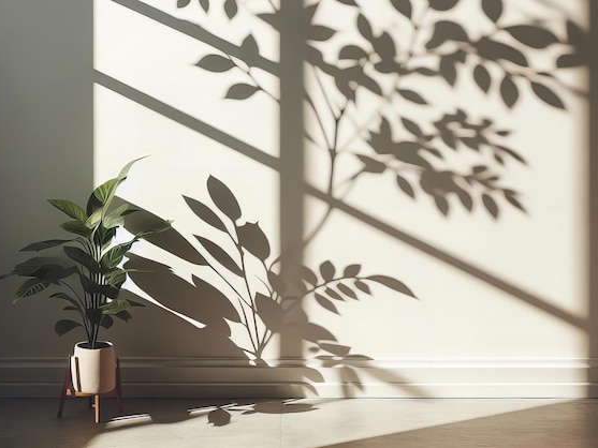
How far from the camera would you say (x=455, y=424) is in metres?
3.17

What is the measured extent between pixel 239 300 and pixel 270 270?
20cm

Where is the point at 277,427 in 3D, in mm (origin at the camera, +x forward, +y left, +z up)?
(3140, 87, -827)

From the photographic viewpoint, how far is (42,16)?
11.3ft

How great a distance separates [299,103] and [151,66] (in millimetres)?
676

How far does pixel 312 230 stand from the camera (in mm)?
3509

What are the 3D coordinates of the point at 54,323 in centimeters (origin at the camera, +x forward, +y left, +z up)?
(355, 112, -45)

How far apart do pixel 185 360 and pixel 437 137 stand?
5.04 ft

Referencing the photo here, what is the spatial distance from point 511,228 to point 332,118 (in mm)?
960

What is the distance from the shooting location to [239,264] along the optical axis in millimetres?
3526

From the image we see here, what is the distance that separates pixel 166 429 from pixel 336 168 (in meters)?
1.34

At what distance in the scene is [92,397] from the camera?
11.4ft

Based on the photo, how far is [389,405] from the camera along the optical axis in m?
3.42

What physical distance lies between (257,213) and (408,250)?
0.71 meters

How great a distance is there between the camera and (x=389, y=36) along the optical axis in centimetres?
345

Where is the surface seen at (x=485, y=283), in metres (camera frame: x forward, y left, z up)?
(3.53, -0.86, -0.27)

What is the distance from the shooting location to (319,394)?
11.6 ft

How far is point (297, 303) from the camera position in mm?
3539
